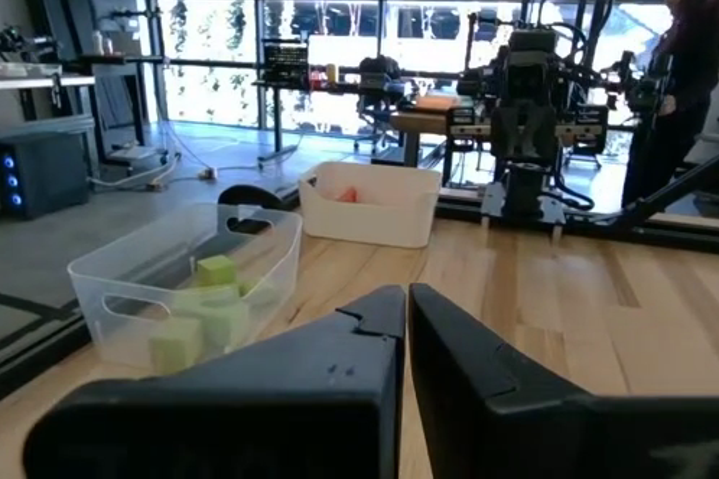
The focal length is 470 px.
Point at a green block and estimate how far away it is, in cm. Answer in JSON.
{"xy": [176, 339], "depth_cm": 35.7}
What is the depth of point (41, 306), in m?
2.072
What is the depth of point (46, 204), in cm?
316.4
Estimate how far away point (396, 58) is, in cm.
412.0
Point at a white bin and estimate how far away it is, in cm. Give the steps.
Position in the image: (391, 214)
Edge pixels: (300, 196), (434, 211)
Apparent span = √((434 − 300)² + (211 − 196)²) = 135 px
Physical span ≈ 18.3 cm
Distance = focal length × physical span / apparent span = 470 × 18.3 / 135 = 63.7 cm
